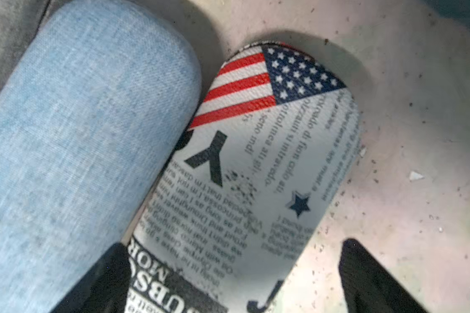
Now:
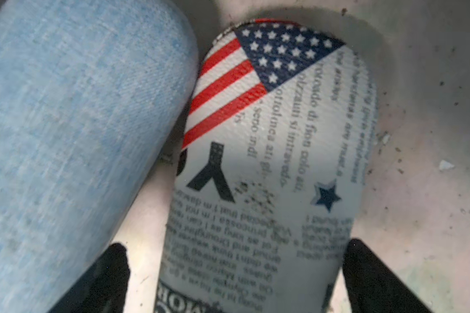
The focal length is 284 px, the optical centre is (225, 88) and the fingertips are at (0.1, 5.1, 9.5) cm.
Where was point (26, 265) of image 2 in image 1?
[49, 259]
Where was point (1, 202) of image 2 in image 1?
[30, 204]
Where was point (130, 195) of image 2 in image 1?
[141, 198]
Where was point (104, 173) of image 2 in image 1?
[120, 179]
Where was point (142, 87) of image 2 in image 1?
[154, 107]
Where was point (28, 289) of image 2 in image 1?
[49, 281]
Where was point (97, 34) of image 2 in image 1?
[118, 62]
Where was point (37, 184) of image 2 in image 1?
[62, 188]
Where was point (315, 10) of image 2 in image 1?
[302, 39]
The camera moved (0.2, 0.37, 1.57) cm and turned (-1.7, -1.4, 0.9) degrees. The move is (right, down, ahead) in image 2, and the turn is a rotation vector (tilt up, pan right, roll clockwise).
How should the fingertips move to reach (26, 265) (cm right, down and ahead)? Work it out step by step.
Same point in image 1: (49, 259)
Lens distortion: small
Corrected for the turn = (49, 259) rotated by (1.7, 1.4, -0.9) degrees = (64, 248)
Shift in x = 64 - 26 = 38 px
Pixels from centre = 64 - 225 = -161 px
Depth = (focal length * move right - pixels from centre * move ahead) / shift = (284 * 0.2 - (-161) * 1.57) / 38 = (56.8 - (-252.77)) / 38 = 309.57 / 38 = 8.1 cm
Right of the camera ≈ -5.8 cm
Down from the camera ≈ 4.8 cm
Offset = (right, down, depth) - fingertips = (-5.8, 4.8, 8.1) - (0.1, 5.1, 9.5) = (-5.9, -0.3, -1.4) cm
Between the fingers? no
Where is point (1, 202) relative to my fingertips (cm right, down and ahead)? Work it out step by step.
Same point in image 1: (30, 204)
Lens distortion: small
Corrected for the turn = (30, 204) rotated by (1.7, 1.4, -0.9) degrees = (44, 195)
Shift in x = 44 - 1 = 43 px
Pixels from centre = 44 - 225 = -181 px
Depth = (focal length * move right - pixels from centre * move ahead) / shift = (284 * 0.2 - (-181) * 1.57) / 43 = (56.8 - (-284.17)) / 43 = 340.97 / 43 = 7.9 cm
Right of the camera ≈ -6.3 cm
Down from the camera ≈ 3.0 cm
Offset = (right, down, depth) - fingertips = (-6.3, 3.0, 7.9) - (0.1, 5.1, 9.5) = (-6.4, -2.1, -1.6) cm
Between the fingers? no
